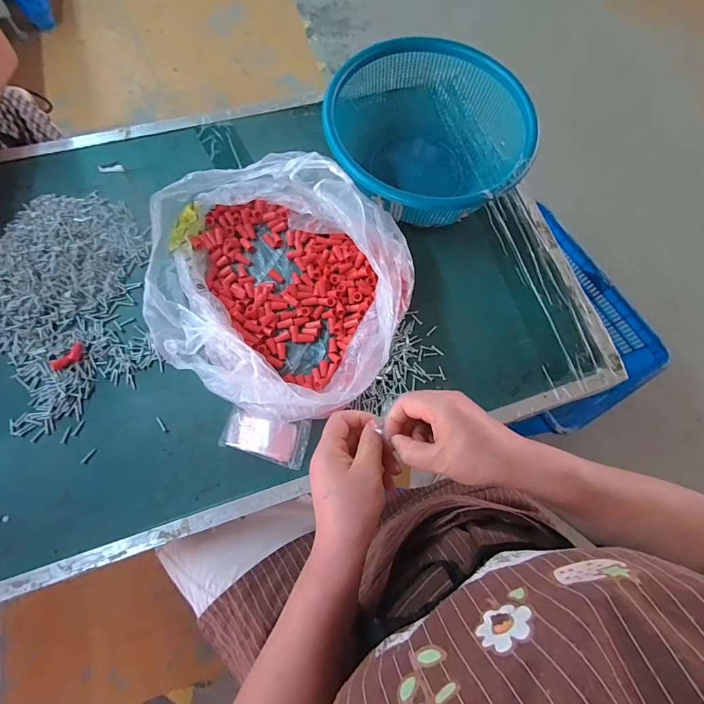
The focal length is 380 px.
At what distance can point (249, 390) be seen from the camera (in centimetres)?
40.3

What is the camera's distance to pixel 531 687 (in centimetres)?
17.0

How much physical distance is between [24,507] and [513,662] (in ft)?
1.71

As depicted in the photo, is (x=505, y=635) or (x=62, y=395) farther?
(x=62, y=395)

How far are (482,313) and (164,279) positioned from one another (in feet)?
1.46

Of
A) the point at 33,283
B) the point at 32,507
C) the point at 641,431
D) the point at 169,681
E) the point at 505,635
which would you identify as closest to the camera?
the point at 505,635

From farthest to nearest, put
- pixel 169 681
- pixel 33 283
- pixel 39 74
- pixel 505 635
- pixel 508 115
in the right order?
pixel 39 74
pixel 169 681
pixel 508 115
pixel 33 283
pixel 505 635

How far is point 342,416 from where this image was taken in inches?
14.13

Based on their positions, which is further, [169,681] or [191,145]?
[169,681]

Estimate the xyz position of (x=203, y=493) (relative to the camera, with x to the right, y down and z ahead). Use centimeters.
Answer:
(-17.7, 16.9, 45.4)

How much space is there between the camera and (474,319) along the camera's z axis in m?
0.55

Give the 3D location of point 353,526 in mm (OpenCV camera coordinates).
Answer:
(1, 138, 301)

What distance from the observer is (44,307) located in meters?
0.50

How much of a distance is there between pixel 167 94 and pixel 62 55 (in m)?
0.47

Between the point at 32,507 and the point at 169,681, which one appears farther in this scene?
the point at 169,681

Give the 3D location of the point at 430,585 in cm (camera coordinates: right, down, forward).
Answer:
(6.7, 19.8, 32.3)

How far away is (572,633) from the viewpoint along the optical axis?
0.18 m

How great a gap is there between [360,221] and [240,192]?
0.613 feet

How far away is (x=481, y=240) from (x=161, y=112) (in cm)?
154.2

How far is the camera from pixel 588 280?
111.3 centimetres

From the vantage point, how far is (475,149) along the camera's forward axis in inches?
24.51

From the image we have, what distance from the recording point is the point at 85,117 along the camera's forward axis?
1563 millimetres

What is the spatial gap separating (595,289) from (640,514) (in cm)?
99.2
